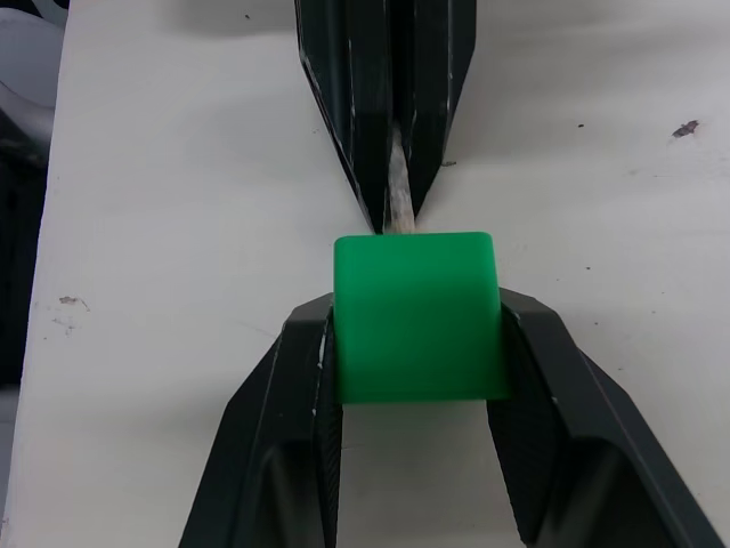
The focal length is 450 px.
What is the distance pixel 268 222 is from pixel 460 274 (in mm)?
49

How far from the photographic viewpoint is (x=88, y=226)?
0.106 meters

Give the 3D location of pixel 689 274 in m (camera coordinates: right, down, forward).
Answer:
(0.071, 0.001, 0.097)

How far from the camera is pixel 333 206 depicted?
0.340 ft

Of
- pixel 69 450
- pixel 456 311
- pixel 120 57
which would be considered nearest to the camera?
pixel 456 311

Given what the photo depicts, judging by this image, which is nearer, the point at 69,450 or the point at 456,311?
the point at 456,311

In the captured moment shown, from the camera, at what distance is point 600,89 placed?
0.108m

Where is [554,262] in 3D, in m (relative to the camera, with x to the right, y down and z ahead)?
(0.042, -0.002, 0.098)

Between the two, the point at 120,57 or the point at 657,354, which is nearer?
the point at 657,354

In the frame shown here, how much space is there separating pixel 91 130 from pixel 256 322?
67mm

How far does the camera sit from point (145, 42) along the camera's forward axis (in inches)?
4.65

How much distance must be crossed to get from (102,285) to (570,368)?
98mm

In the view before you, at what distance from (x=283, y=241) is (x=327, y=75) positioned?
3.8 centimetres

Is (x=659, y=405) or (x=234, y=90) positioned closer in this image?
(x=659, y=405)

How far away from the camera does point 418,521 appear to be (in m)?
0.067

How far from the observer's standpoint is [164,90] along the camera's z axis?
11.4cm

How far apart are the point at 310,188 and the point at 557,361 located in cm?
6.6

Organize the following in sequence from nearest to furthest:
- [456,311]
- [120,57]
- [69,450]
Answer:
[456,311] → [69,450] → [120,57]

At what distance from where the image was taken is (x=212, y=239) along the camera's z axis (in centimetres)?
10.4

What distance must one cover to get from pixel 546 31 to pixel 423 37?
0.051 meters

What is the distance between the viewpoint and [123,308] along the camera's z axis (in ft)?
0.331

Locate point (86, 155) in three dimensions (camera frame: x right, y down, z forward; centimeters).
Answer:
(-6.9, -2.9, 11.1)

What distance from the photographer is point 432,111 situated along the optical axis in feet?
0.277
